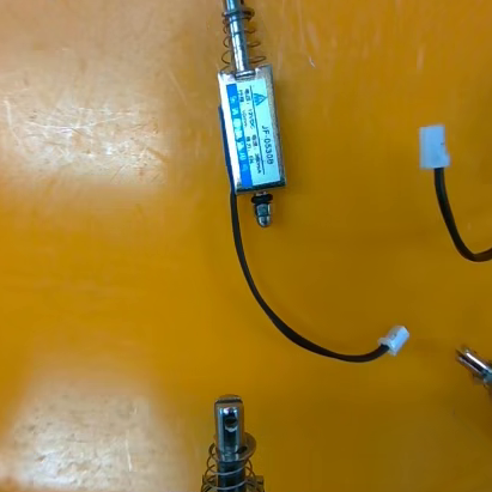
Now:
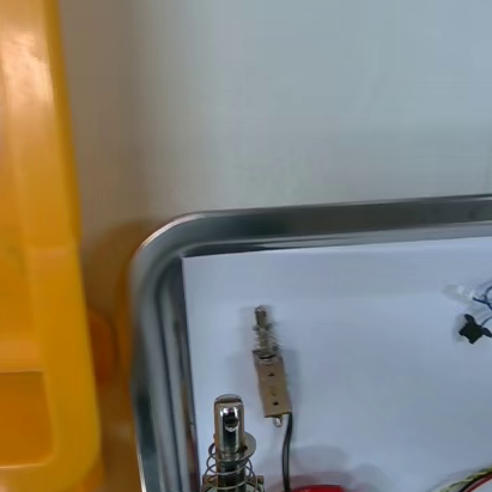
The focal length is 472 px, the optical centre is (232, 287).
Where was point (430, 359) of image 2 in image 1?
out of view
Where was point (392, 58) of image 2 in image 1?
out of view
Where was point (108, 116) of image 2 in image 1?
out of view
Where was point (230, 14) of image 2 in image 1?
out of view
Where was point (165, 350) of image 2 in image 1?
out of view
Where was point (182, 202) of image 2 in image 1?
out of view
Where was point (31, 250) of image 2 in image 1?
out of view
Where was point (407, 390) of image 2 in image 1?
out of view
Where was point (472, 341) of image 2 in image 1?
out of view
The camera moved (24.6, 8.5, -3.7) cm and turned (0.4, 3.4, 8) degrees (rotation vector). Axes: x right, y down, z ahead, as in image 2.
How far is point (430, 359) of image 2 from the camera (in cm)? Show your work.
Match in image 1: out of view, so can't triangulate
Depth by eye ≈ 23.8 cm
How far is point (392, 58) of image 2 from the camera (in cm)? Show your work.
Match in image 1: out of view, so can't triangulate
Depth by eye ≈ 20.0 cm
